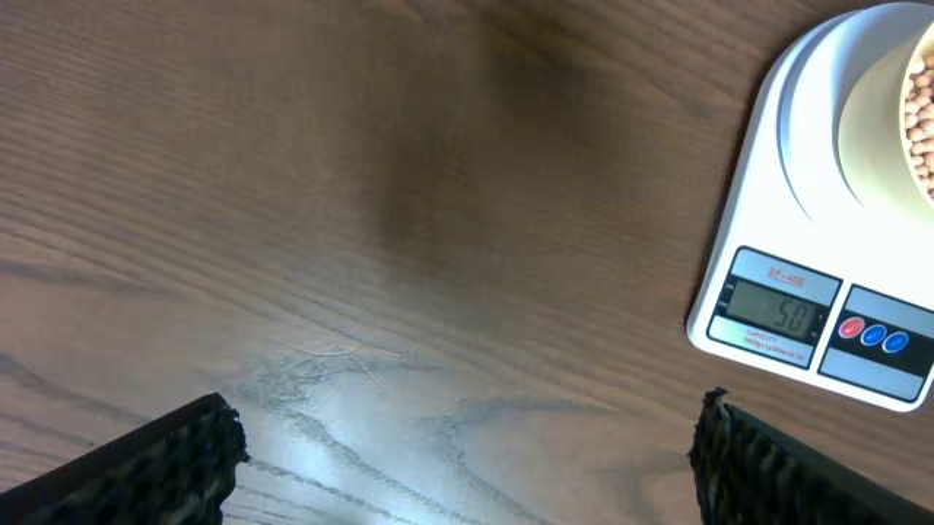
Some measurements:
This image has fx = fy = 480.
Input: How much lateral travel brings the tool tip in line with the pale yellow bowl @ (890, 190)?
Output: 205 millimeters right
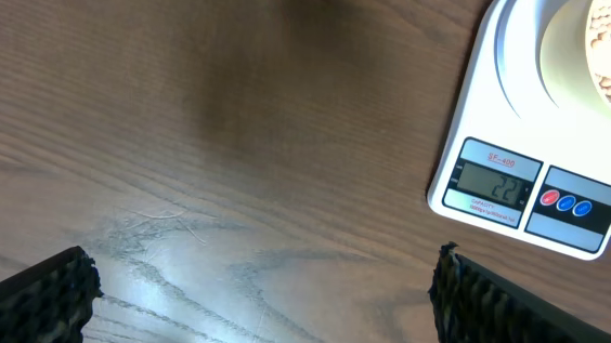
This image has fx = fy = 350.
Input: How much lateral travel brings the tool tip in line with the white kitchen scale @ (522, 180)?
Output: 195 millimeters right
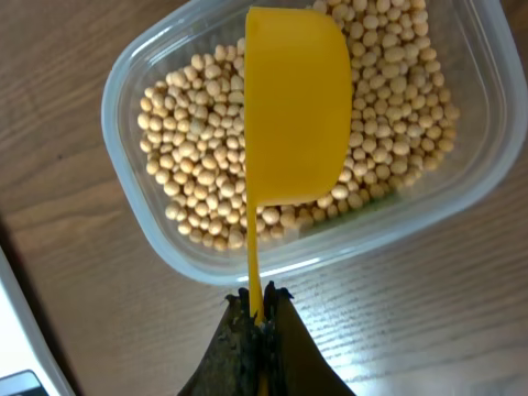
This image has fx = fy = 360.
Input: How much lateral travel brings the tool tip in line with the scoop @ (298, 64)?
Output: 14 millimeters right
